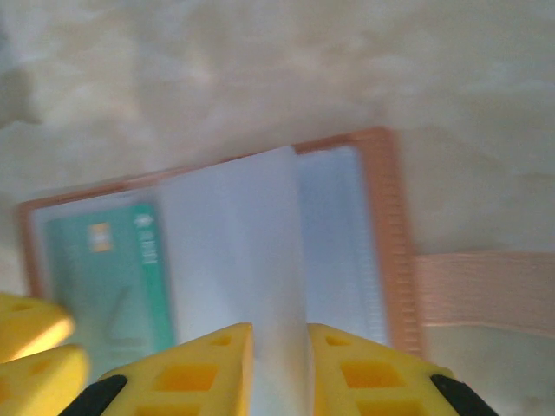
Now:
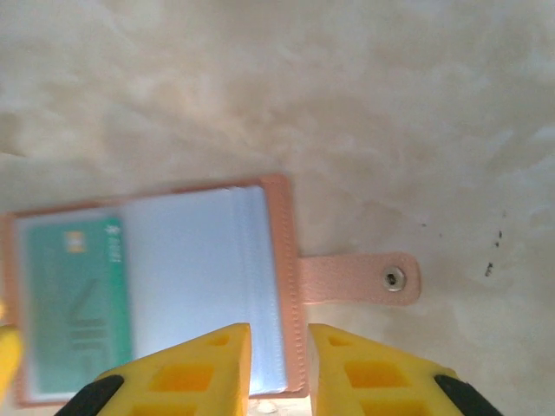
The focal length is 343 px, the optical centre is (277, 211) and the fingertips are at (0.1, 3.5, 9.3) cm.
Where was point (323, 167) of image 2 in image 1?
[451, 119]
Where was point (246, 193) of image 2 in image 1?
[331, 158]
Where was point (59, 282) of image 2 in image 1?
[86, 288]
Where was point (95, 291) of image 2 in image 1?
[129, 302]
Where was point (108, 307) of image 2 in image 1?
[146, 322]
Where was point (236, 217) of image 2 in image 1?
[316, 194]
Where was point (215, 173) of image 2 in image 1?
[282, 132]
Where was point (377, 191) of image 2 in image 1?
[547, 153]
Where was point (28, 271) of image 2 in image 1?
[52, 274]
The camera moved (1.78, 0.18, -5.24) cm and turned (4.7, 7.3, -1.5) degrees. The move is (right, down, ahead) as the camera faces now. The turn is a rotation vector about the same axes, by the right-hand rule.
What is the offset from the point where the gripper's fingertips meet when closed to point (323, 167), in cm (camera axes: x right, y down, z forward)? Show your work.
Same point in image 1: (451, 119)
Lens distortion: small
Without the rotation = (451, 119) rotated by (-4.7, -7.3, 1.5) degrees = (398, 156)
Parallax in x = 398 − 323 = 75 px
Pixels from centre = 398 − 277 = 121 px
Depth = (focal length × move right − pixels from centre × move ahead) / parallax = (343 × 1.78 − 121 × (-5.24)) / 75 = (610.54 − (-634.04)) / 75 = 1244.58 / 75 = 16.6 cm
Right of the camera = (x − centre x) × depth / focal length = (323 − 277) × 16.6 / 343 = 2.2 cm
Down from the camera = (y − centre y) × depth / focal length = (167 − 211) × 16.6 / 343 = -2.1 cm
From the fingertips = (right, down, depth) − fingertips = (2.2, -2.1, 16.6) − (0.1, 3.5, 9.3) = (2.1, -5.6, 7.3) cm
Between the fingers? no
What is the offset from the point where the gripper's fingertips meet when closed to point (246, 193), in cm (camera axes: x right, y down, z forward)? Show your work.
Same point in image 1: (331, 158)
Lens distortion: small
Without the rotation = (331, 158) rotated by (-4.7, -7.3, 1.5) degrees = (288, 188)
Parallax in x = 288 − 246 = 42 px
Pixels from centre = 288 − 277 = 11 px
Depth = (focal length × move right − pixels from centre × move ahead) / parallax = (343 × 1.78 − 11 × (-5.24)) / 42 = (610.54 − (-57.64)) / 42 = 668.18 / 42 = 15.9 cm
Right of the camera = (x − centre x) × depth / focal length = (246 − 277) × 15.9 / 343 = -1.4 cm
Down from the camera = (y − centre y) × depth / focal length = (193 − 211) × 15.9 / 343 = -0.8 cm
From the fingertips = (right, down, depth) − fingertips = (-1.4, -0.8, 15.9) − (0.1, 3.5, 9.3) = (-1.5, -4.3, 6.6) cm
Between the fingers? no
